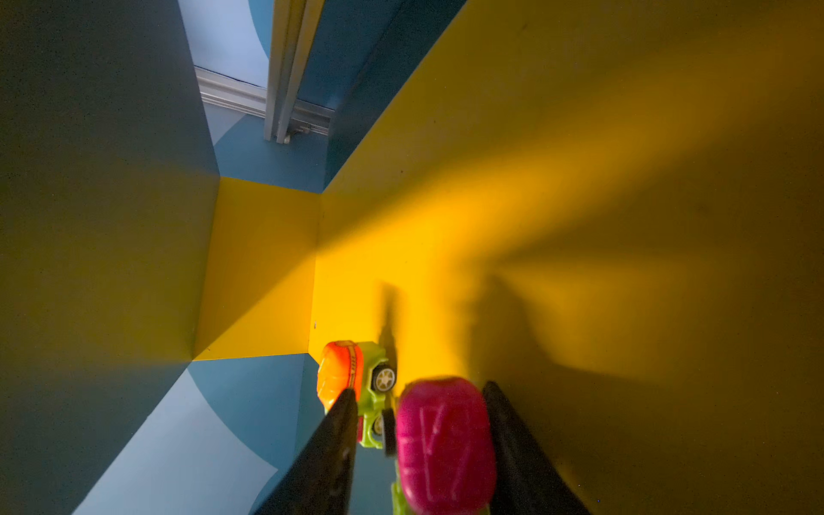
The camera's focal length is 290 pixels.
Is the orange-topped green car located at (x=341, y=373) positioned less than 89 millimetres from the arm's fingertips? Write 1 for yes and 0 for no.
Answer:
1
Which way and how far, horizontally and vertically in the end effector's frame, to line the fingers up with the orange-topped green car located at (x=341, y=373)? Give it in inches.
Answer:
1.4 inches to the left / 1.2 inches down.
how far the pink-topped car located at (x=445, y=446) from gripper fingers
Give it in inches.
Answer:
0.8 inches.
